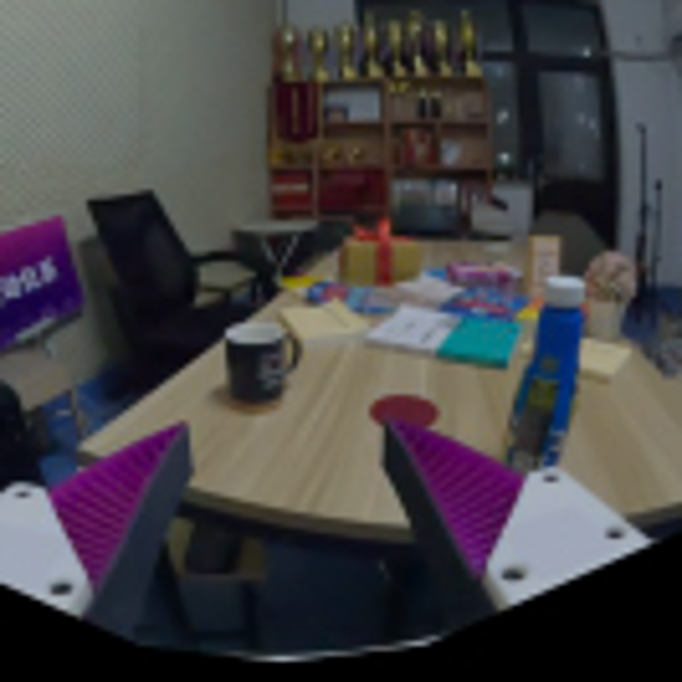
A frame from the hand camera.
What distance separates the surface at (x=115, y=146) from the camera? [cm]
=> 182.2 cm
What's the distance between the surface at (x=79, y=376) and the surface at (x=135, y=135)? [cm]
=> 125.8 cm
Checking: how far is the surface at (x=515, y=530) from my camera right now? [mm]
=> 87 mm
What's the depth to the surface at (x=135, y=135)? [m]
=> 1.943 m
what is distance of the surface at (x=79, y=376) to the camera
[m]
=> 1.864 m
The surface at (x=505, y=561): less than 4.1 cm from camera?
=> no
